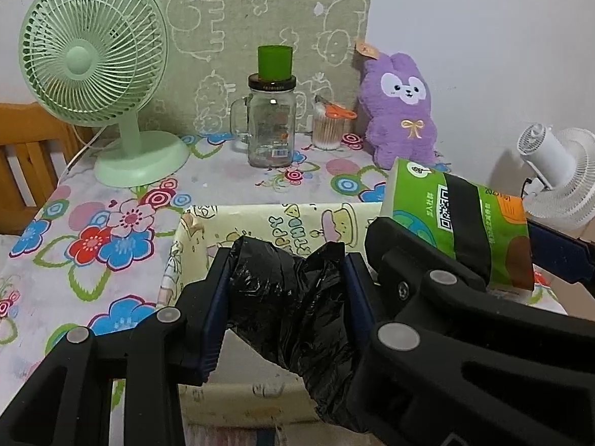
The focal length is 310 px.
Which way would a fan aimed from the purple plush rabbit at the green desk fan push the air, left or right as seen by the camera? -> left
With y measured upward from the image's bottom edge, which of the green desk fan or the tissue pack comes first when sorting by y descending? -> the green desk fan
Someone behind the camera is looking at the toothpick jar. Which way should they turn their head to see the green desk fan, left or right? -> left
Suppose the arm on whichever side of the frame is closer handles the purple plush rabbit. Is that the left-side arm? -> no
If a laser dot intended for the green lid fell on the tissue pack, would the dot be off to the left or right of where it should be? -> right
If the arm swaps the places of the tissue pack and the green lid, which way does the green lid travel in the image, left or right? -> right
